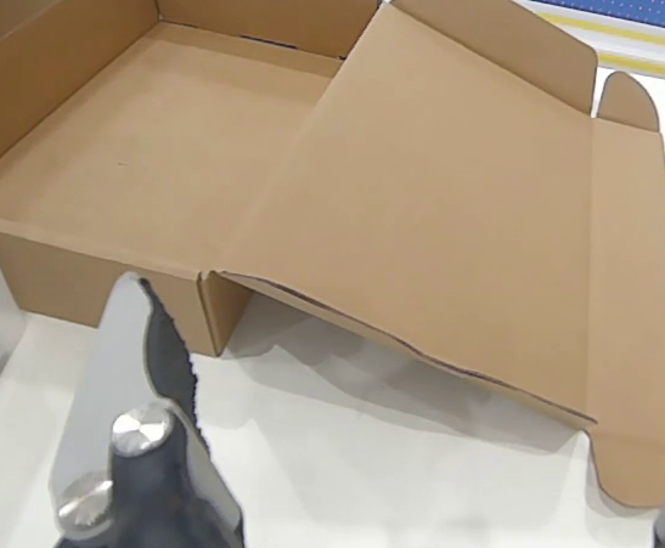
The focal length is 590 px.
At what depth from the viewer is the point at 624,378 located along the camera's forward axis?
30.7cm

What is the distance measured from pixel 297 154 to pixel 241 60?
0.23 metres

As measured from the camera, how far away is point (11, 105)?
0.43 meters

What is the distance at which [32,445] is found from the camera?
30.3cm

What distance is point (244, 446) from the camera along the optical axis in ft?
0.98

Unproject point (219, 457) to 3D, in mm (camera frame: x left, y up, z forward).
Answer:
(52, -87, 296)

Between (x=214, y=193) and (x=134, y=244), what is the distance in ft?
0.20

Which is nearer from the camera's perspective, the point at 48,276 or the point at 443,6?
the point at 48,276

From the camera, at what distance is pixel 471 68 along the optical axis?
455mm

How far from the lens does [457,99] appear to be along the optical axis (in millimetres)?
422

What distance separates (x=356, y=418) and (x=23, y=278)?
0.18 metres

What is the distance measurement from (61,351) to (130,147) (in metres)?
0.17

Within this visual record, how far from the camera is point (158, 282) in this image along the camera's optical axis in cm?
28.9

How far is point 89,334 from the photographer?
341mm

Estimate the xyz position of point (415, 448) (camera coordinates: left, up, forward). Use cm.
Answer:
(-4.1, -8.8, 29.4)

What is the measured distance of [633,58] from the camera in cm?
209.4

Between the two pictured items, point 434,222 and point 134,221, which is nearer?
point 434,222

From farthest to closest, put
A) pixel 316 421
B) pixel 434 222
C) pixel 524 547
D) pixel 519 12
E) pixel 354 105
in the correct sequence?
1. pixel 519 12
2. pixel 354 105
3. pixel 434 222
4. pixel 316 421
5. pixel 524 547

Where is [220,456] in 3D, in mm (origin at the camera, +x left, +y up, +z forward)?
(52, -87, 296)

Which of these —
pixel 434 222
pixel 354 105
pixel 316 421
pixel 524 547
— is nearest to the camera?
pixel 524 547

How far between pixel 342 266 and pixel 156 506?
0.704 feet

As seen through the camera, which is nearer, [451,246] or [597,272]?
[451,246]

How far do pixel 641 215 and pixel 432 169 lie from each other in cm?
16.9
